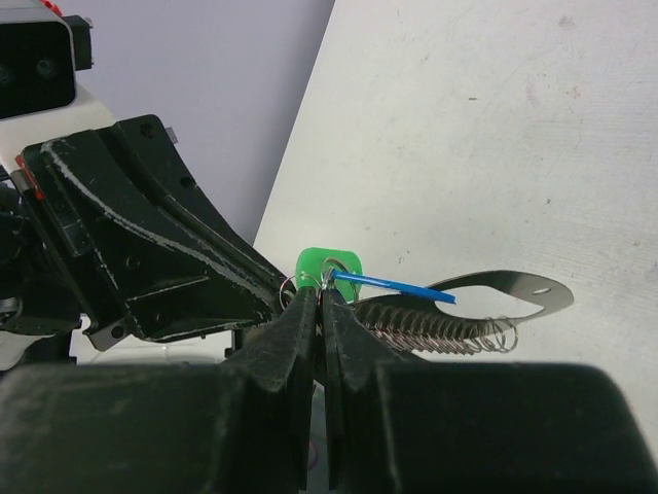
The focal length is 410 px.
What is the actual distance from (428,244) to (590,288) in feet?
0.642

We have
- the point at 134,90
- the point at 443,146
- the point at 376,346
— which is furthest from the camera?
the point at 134,90

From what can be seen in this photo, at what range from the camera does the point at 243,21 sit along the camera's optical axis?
761 millimetres

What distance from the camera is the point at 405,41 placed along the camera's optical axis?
0.654 metres

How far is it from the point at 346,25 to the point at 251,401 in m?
0.861

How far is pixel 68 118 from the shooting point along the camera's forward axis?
19.1cm

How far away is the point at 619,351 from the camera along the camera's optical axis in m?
0.367

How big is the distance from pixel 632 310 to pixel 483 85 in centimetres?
32.5

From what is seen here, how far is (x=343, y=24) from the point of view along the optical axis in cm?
78.6

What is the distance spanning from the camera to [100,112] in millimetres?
200

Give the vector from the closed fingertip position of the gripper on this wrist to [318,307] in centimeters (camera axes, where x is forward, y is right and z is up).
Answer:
(-1.5, 0.0, -0.2)

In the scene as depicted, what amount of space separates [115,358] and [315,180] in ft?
1.398

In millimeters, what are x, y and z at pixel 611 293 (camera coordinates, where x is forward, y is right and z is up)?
(381, 271, -46)

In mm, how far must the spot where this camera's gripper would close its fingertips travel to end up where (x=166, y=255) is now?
76

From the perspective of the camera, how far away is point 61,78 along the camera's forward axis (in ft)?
0.604

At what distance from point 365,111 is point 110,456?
0.704 meters

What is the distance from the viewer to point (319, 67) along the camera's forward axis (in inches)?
31.98

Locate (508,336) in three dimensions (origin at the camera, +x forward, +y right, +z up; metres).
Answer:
(0.439, 0.198, -0.098)

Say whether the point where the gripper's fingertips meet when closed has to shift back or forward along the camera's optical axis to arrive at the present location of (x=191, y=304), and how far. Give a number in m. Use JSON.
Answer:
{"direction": "forward", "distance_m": 0.036}

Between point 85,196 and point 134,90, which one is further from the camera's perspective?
point 134,90

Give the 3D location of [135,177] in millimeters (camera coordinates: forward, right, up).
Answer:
(187, -89, 32)

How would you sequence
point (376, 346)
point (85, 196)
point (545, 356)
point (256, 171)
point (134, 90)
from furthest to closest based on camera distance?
1. point (256, 171)
2. point (134, 90)
3. point (545, 356)
4. point (85, 196)
5. point (376, 346)

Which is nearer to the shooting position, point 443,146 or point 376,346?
point 376,346

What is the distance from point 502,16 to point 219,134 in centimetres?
51.4

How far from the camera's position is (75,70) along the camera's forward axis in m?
0.189

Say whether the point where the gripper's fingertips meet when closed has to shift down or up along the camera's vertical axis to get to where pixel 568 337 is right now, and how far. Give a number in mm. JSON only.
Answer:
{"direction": "down", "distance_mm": 72}
